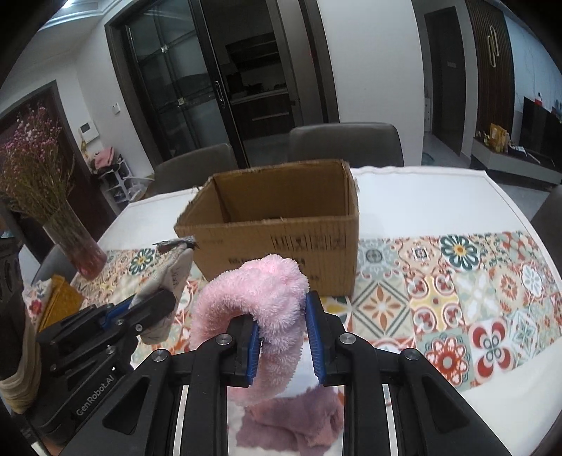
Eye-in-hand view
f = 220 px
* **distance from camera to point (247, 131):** 317 cm
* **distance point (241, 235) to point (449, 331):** 32 cm
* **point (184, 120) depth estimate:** 140 cm
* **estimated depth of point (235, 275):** 11 cm
